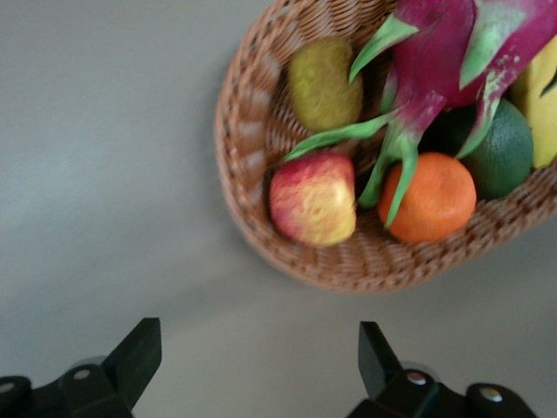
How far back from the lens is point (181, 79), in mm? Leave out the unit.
282

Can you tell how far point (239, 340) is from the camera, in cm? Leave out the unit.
34.9

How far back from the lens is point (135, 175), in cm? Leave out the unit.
29.9

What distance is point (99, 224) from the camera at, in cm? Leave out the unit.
30.7

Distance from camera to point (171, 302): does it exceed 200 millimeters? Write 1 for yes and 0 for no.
1

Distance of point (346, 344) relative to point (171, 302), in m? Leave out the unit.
0.189

